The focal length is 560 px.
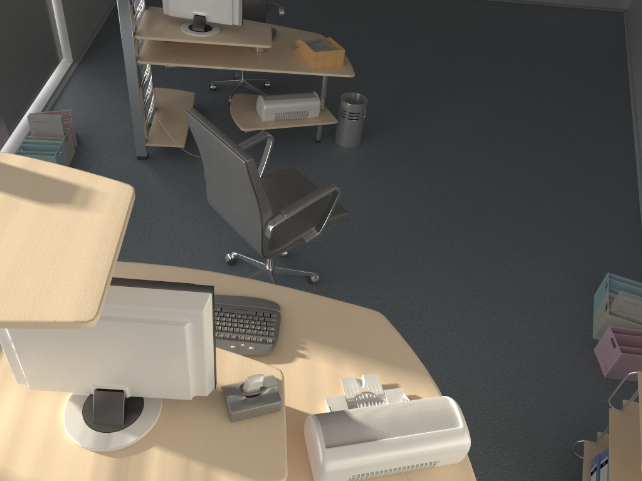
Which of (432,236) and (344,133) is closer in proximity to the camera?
(432,236)

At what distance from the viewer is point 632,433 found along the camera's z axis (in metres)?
2.18

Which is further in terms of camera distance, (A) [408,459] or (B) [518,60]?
(B) [518,60]

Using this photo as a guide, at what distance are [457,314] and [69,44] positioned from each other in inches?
158

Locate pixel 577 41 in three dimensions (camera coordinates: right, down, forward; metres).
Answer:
(3.19, -2.48, 6.92)

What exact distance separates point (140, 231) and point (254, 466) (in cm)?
227

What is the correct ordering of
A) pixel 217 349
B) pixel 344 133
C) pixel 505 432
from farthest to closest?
pixel 344 133 → pixel 505 432 → pixel 217 349

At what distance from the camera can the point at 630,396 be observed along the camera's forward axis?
9.18ft

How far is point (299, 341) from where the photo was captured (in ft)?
6.27

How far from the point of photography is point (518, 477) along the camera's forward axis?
2399 millimetres

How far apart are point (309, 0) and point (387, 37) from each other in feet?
4.50

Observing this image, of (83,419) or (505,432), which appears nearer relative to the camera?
(83,419)

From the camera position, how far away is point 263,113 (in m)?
3.91

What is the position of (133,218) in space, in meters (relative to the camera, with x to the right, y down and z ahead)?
(-1.16, -0.13, 3.45)

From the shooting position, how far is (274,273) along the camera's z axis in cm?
310

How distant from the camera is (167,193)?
3677 mm

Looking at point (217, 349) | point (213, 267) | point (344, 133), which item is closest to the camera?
point (217, 349)

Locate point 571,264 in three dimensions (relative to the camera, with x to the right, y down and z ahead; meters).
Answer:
(1.60, 0.15, 3.55)

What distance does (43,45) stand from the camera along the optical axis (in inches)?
173

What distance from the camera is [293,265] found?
328cm

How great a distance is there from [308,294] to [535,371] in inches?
57.4

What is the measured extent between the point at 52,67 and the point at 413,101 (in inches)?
123

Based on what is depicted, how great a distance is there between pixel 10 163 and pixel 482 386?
7.52 feet
